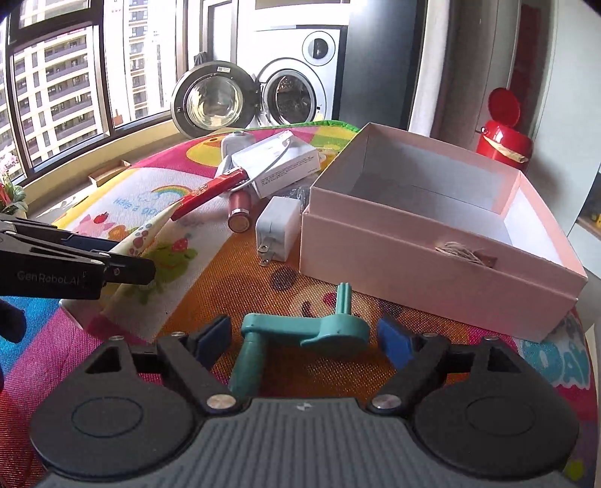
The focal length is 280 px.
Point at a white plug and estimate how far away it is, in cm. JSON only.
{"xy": [278, 224], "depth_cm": 19.0}
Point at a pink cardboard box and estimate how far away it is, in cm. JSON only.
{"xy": [397, 195], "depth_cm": 30.0}
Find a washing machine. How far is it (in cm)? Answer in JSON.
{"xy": [291, 77], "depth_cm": 130.8}
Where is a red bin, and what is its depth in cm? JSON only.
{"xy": [502, 143], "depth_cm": 84.8}
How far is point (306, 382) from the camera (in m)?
0.141
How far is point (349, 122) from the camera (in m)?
1.230
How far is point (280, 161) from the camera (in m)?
0.246
